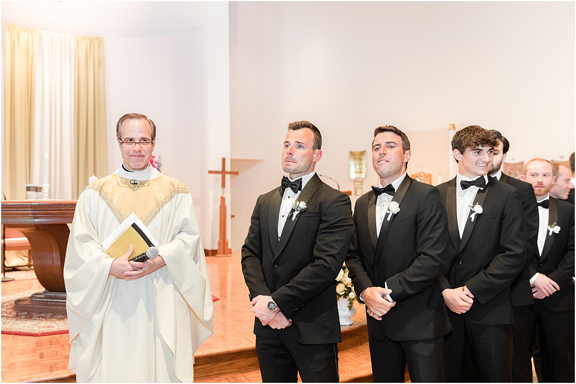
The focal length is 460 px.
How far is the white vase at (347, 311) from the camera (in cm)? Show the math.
Edge pixels: (343, 297), (347, 325)
Real size ≈ 26.9 cm
Size in the image = sqrt((347 - 343)^2 + (325 - 297)^2) = 28 px
Distance from the camera = focal length * real size / size in the image = 460 * 26.9 / 28 = 441.9 cm
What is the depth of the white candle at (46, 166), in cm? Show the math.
Edge pixels: (46, 152), (46, 184)
Real size ≈ 37.1 cm
Size in the image = 184 - 152 = 32 px
Distance from the camera = focal length * real size / size in the image = 460 * 37.1 / 32 = 533.3 cm
